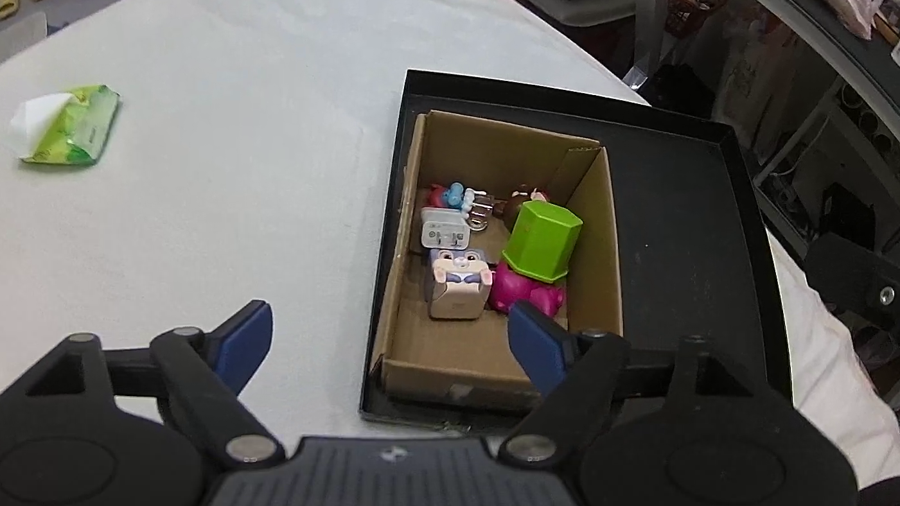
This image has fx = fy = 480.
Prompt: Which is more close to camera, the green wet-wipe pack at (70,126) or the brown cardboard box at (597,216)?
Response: Looks like the brown cardboard box.

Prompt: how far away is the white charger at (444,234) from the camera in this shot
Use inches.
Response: The depth is 13.6 in.

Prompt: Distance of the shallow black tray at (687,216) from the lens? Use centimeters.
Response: That's 42.4 cm.

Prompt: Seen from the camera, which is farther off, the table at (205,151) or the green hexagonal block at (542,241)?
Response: The table is further.

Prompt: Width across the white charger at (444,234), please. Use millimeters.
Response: Close to 35 mm.

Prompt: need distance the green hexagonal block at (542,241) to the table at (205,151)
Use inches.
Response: Approximately 12.5 in.

